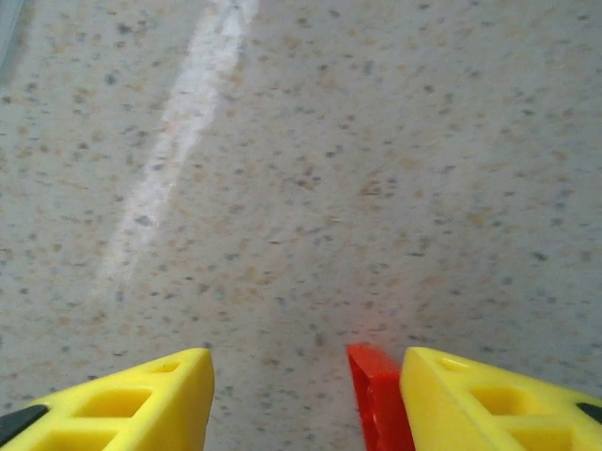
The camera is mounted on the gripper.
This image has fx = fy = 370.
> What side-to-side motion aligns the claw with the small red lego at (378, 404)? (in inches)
right by 0.7
